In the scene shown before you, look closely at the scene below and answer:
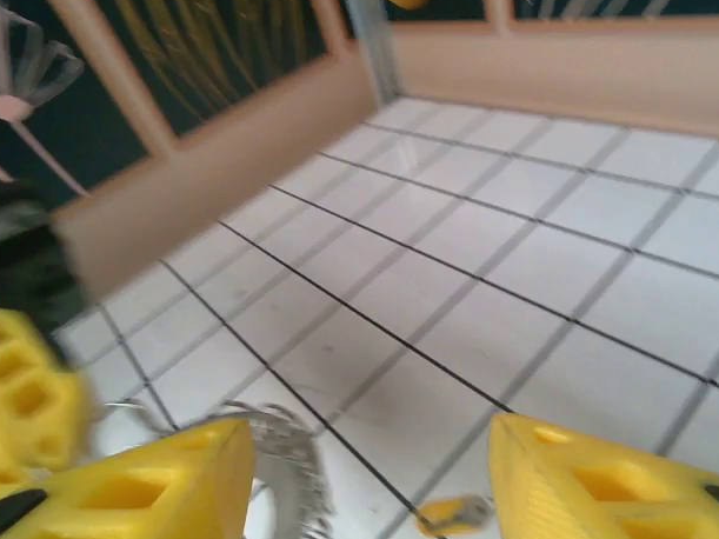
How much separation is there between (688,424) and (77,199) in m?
0.725

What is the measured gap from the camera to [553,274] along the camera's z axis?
17.03 inches

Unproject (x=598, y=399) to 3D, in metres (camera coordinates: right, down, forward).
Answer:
(0.173, 0.094, 0.334)

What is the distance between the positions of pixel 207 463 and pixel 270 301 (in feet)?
1.520

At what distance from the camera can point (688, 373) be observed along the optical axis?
1.080ft

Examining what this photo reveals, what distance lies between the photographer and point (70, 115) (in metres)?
0.604

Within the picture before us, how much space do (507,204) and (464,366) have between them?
226 millimetres

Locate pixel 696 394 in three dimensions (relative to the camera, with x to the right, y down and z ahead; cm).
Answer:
(23.1, 8.6, 31.6)

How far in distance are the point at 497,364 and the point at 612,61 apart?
17.14 inches

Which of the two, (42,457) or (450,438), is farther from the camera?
(450,438)

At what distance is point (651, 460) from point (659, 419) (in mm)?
299

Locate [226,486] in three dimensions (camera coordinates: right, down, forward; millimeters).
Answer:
(-23, 37, 79)

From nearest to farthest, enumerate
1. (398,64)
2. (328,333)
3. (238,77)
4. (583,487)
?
(583,487)
(328,333)
(238,77)
(398,64)

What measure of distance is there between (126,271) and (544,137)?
2.074ft

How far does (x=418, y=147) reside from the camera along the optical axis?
68.9cm

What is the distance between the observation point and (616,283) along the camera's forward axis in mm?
405

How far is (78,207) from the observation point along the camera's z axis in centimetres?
64.3

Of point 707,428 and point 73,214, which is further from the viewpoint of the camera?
point 73,214

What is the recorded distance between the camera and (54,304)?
0.192 metres

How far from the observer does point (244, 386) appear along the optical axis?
0.444 metres

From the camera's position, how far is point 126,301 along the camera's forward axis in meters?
0.617

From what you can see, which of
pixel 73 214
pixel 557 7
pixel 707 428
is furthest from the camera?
pixel 73 214

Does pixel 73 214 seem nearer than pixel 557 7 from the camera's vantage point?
No
